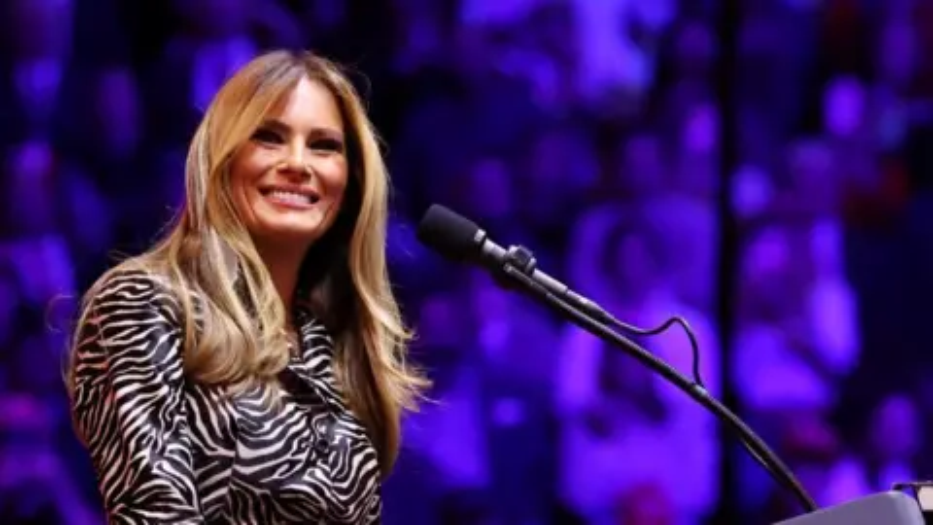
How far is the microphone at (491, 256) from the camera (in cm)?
758.8
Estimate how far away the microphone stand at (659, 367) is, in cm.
752.8
